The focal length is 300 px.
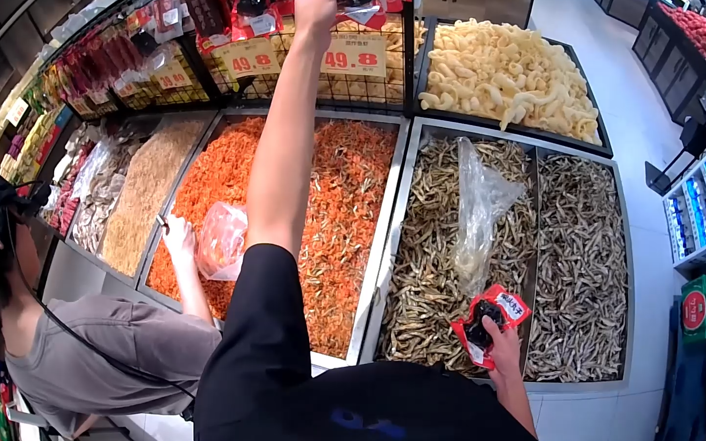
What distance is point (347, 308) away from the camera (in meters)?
0.743

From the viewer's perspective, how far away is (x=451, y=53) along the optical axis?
1042 mm

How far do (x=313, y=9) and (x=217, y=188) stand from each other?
2.264 feet

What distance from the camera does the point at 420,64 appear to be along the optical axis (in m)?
1.100

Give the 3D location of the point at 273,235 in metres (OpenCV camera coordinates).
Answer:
(-0.091, 0.016, 0.334)

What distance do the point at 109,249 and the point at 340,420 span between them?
1235 millimetres

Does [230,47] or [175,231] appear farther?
[230,47]

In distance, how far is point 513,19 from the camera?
6.650ft

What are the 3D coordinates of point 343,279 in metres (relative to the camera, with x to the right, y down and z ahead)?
(-0.024, 0.153, 0.764)

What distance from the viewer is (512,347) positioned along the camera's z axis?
452 mm

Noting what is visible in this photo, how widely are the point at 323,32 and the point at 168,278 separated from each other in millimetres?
862

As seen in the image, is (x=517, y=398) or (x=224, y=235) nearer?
(x=517, y=398)

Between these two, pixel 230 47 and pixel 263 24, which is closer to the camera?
pixel 263 24

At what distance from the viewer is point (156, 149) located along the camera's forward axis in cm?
100.3

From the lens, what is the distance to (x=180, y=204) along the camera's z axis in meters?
0.867

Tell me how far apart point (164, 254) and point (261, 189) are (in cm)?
76.2

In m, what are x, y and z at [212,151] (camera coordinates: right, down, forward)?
(-0.456, -0.222, 0.882)

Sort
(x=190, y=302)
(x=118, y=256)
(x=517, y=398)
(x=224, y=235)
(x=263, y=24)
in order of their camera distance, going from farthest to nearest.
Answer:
(x=118, y=256)
(x=224, y=235)
(x=190, y=302)
(x=263, y=24)
(x=517, y=398)

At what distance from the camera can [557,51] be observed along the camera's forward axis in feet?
3.168

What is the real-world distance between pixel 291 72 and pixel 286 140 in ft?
0.291

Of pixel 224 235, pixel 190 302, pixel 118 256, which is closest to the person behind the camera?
pixel 190 302

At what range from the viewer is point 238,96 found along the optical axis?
116.7 centimetres

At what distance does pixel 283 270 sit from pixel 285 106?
0.633ft
